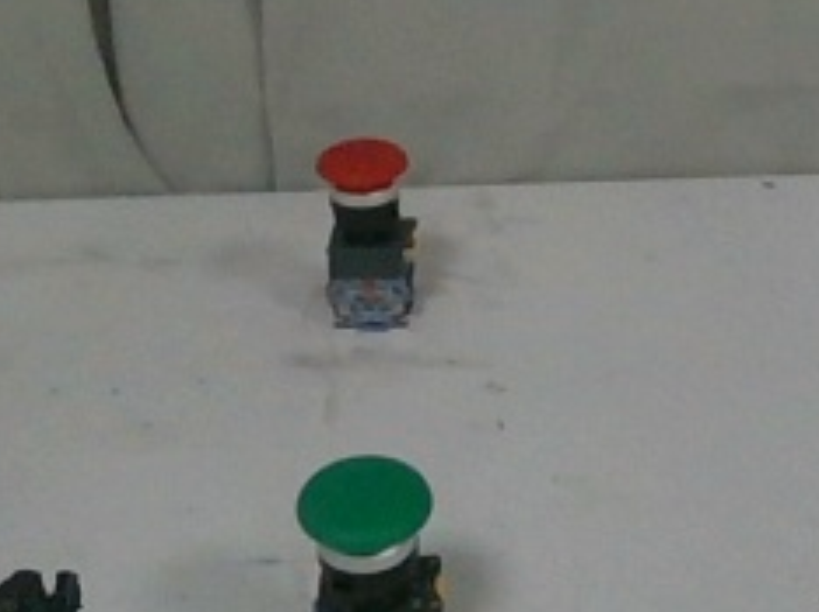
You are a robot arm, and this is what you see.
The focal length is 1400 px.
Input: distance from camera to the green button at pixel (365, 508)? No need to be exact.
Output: 16 inches
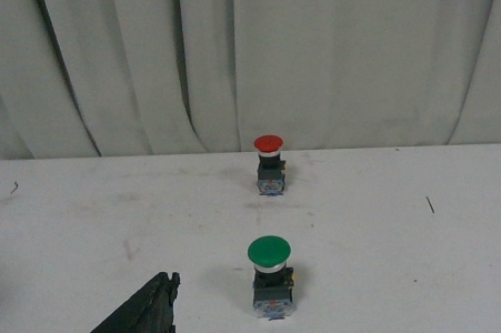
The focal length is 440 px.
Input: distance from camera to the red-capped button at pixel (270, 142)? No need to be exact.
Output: 23 inches
